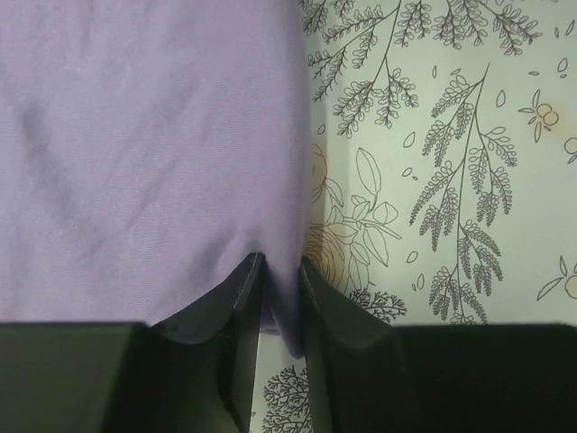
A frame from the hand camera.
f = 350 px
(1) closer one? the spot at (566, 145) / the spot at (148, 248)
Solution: the spot at (566, 145)
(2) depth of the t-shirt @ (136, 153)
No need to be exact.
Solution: 6 inches
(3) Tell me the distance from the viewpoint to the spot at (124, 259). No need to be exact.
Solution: 6 inches
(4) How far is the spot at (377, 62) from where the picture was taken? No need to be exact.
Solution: 6 inches
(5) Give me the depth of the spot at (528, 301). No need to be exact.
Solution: 5 inches
